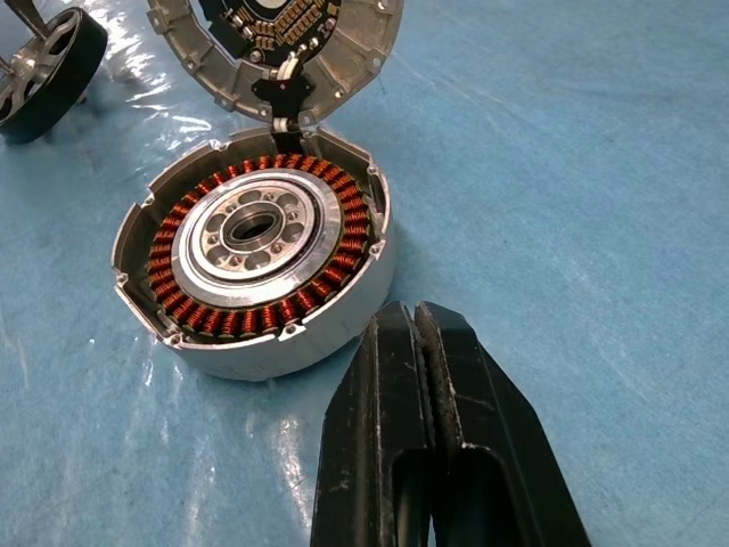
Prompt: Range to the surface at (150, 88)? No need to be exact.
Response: 10 inches

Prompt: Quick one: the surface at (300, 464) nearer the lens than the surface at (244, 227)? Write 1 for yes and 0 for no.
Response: 1

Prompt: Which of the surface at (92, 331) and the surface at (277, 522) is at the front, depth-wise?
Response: The surface at (277, 522)

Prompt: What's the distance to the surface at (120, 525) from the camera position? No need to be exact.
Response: 5 inches

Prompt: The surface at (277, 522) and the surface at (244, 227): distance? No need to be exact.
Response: 4 inches

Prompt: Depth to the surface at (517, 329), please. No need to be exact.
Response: 6 inches

